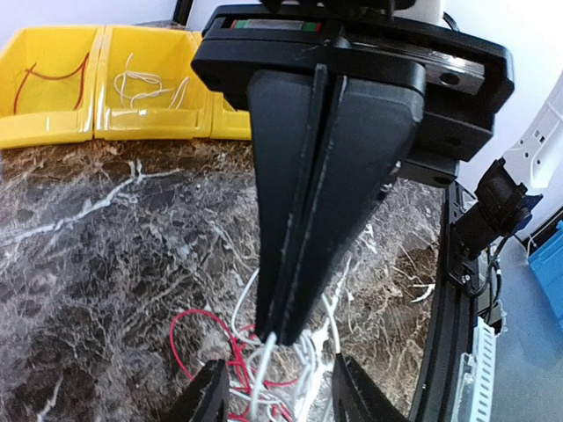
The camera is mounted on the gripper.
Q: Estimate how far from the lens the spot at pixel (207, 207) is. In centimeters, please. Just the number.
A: 27.6
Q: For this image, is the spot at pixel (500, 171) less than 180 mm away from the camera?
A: Nope
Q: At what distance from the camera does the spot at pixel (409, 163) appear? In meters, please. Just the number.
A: 0.110
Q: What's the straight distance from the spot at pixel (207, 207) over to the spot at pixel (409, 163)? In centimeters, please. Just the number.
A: 20.2
